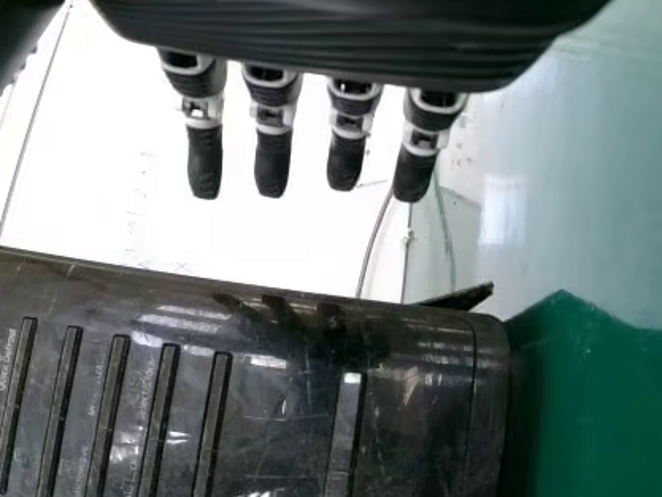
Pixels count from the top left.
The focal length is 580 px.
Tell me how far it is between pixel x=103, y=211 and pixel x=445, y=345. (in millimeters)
691 millimeters
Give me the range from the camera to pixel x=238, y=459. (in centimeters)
18.9 centimeters
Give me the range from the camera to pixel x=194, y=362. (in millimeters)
198 millimeters
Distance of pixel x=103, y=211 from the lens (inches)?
30.9 inches
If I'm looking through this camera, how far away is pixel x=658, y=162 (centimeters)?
12.7 centimeters
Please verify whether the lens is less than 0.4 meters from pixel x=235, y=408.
yes
